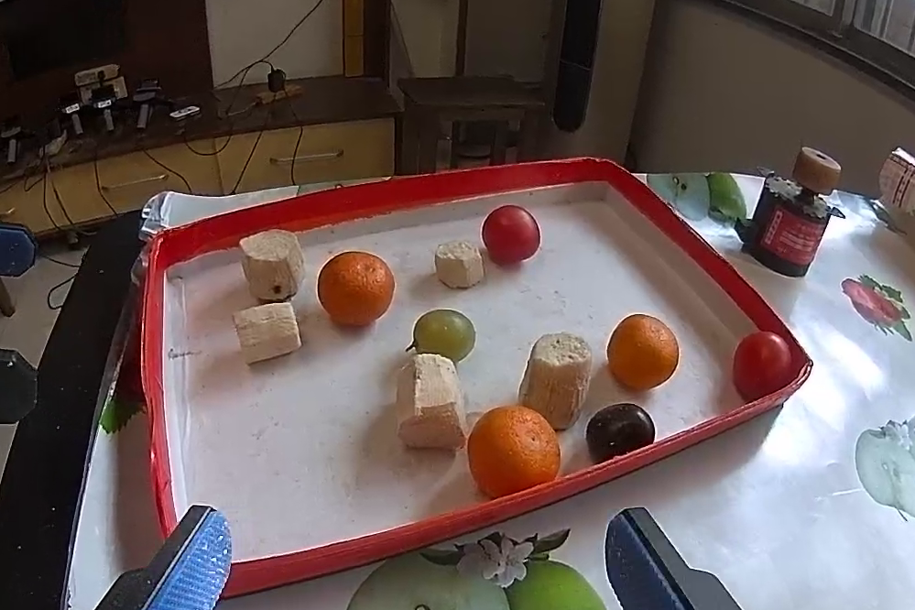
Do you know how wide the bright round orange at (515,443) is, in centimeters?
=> Approximately 3.4 centimeters.
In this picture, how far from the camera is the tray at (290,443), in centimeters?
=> Roughly 22.8 centimeters.
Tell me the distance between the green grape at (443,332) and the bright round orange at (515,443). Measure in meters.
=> roughly 0.070 meters
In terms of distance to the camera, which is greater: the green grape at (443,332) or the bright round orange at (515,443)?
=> The green grape is the more distant one.
